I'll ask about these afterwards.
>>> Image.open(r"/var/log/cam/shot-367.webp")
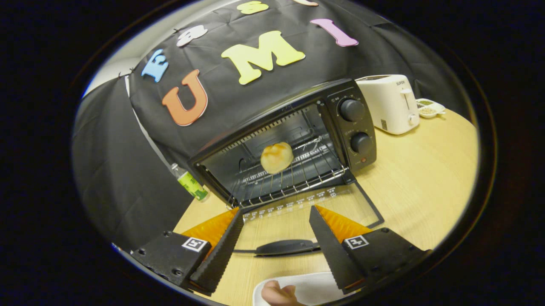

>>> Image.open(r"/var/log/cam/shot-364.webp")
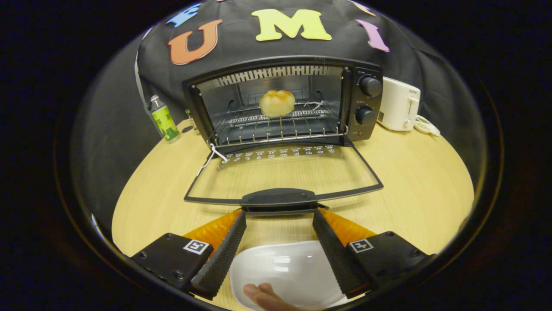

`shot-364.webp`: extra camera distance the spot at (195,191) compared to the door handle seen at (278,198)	7.6 centimeters
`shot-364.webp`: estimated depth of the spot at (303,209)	14.7 centimeters
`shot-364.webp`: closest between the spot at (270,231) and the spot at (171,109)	the spot at (270,231)
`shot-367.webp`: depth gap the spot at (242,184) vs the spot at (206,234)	25.3 centimeters
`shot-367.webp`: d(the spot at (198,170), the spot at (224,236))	20.2 centimeters
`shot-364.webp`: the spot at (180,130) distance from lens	46.6 centimeters
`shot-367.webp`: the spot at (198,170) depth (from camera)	24.7 centimeters
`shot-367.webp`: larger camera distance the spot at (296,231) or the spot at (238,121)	the spot at (238,121)
